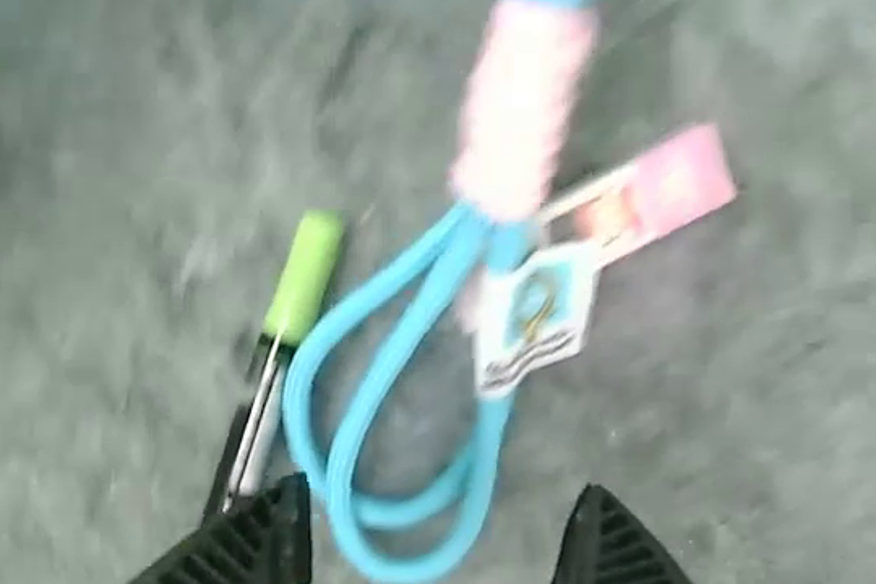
approx. length of the pink tag seen at (651, 188) (centimetres) = 3.2
object width the pink tag seen at (651, 188) (centimetres) = 1.7
the pink tag seen at (651, 188) ↔ the green-capped black pen seen at (297, 276) distance (centimetres) = 7.5
sensor-to-pink tag seen at (651, 188) distance (centimetres) = 15.2
